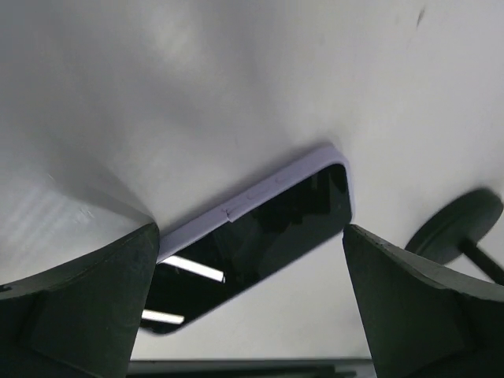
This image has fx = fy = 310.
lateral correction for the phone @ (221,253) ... left
